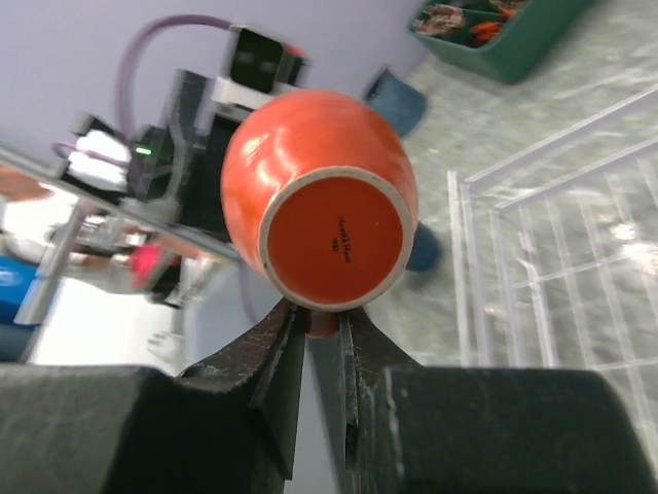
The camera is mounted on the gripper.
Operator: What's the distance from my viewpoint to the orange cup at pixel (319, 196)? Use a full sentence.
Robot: The orange cup at pixel (319, 196) is at a depth of 9.4 centimetres.
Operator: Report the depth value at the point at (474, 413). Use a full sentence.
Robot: From the lens, the point at (474, 413) is about 3.1 centimetres away.
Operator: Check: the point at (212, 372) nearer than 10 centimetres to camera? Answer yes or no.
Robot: yes
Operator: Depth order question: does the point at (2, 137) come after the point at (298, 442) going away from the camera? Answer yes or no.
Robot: yes
